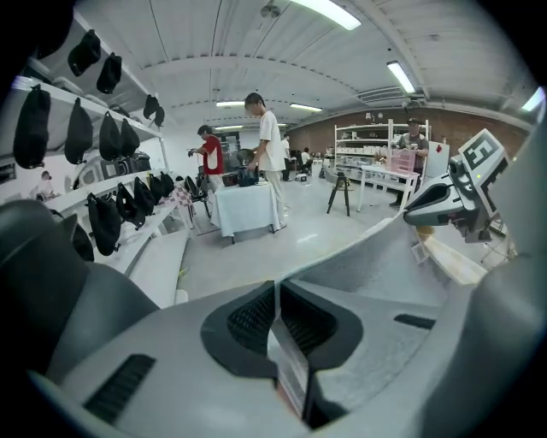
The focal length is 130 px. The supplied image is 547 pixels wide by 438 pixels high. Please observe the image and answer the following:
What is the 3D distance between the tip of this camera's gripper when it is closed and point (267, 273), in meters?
1.13

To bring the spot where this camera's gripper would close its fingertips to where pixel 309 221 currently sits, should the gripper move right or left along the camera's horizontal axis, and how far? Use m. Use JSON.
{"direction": "right", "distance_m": 0.529}

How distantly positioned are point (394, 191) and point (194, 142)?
6.80 metres

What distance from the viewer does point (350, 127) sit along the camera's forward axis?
3294 mm

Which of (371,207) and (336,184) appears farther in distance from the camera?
(371,207)

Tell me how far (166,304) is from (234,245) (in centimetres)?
95.3

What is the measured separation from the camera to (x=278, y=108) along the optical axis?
3.92 metres

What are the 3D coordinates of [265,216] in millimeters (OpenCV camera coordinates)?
(-108, -2, 1503)

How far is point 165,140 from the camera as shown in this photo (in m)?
3.32

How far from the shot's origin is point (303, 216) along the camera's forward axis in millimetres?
2074

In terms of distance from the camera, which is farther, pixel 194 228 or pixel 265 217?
pixel 194 228

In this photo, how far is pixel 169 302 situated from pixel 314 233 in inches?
65.35

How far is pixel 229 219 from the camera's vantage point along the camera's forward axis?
137.0 centimetres

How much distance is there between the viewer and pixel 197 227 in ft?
6.65

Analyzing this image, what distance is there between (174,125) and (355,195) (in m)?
6.18

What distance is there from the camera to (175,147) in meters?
3.61

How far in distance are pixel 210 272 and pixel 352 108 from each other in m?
5.75

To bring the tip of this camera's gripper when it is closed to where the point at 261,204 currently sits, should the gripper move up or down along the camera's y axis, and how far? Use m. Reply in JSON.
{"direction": "up", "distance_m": 0.190}

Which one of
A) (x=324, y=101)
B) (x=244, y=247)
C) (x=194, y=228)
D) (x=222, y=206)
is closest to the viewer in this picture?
(x=222, y=206)

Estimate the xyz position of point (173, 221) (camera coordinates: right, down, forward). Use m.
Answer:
(-1.701, 0.084, 1.866)

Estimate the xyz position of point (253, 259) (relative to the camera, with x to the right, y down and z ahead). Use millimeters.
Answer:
(-221, 445, 1301)

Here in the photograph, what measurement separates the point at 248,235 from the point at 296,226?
2.252 feet

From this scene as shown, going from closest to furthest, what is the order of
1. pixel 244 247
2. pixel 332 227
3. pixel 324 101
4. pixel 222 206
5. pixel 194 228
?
pixel 222 206 → pixel 244 247 → pixel 332 227 → pixel 194 228 → pixel 324 101

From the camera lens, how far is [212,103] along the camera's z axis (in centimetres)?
294.1

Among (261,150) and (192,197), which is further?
(192,197)

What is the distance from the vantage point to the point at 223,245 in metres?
1.53

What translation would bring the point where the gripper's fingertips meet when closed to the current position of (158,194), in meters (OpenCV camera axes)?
(-0.998, -0.245, 0.768)
